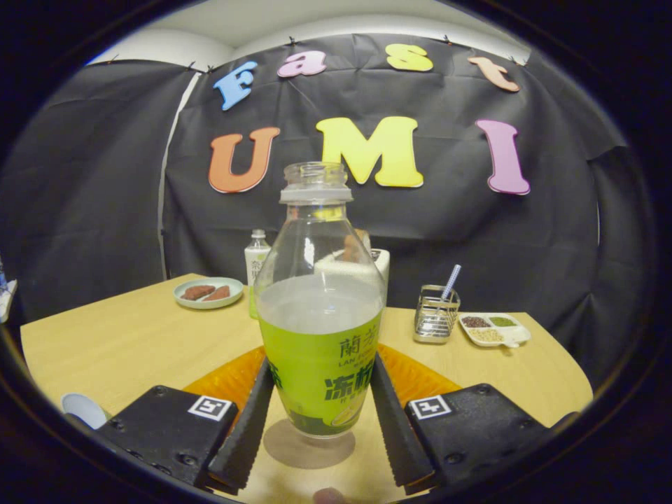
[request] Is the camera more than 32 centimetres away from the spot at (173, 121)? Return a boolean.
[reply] true
